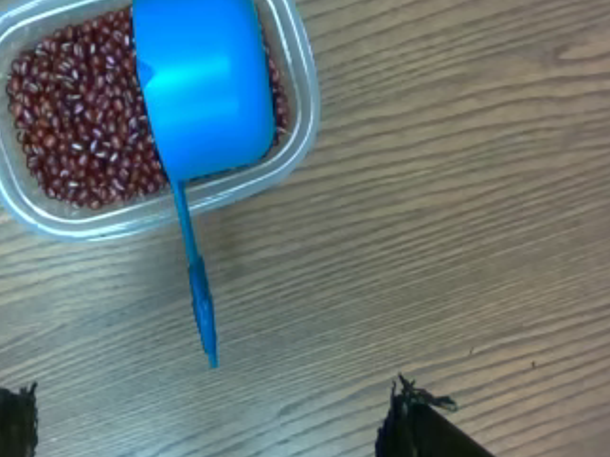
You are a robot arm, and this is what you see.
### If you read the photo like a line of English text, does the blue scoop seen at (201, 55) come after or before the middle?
Before

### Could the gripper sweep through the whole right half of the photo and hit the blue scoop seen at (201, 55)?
No

